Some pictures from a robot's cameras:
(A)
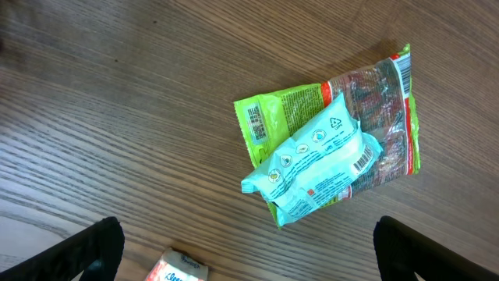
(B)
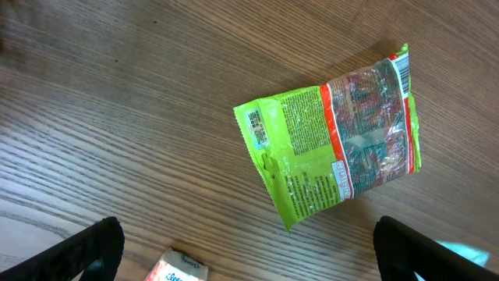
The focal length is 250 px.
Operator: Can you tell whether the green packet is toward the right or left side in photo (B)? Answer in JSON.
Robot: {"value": "right"}
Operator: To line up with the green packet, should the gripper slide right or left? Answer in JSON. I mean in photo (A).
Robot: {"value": "right"}
